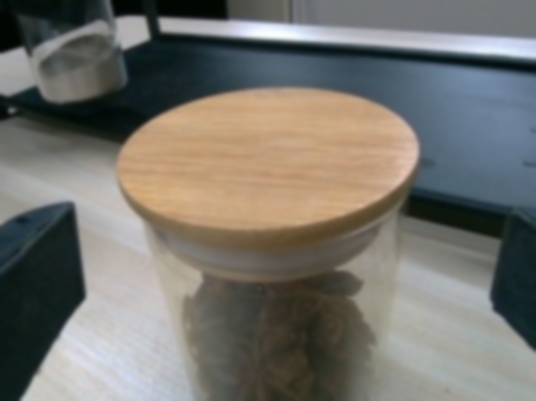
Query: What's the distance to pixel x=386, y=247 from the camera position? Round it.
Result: Approximately 9 centimetres
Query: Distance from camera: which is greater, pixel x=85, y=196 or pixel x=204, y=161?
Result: Pixel x=85, y=196
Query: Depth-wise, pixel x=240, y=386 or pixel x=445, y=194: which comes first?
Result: Pixel x=240, y=386
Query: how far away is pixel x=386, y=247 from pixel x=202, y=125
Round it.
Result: Approximately 5 centimetres
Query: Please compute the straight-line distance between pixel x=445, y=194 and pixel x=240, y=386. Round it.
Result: Approximately 13 centimetres
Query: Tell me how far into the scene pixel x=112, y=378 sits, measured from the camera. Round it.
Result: Approximately 15 centimetres
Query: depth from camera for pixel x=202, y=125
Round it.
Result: Approximately 11 centimetres
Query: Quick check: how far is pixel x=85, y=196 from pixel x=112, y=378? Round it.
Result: Approximately 12 centimetres
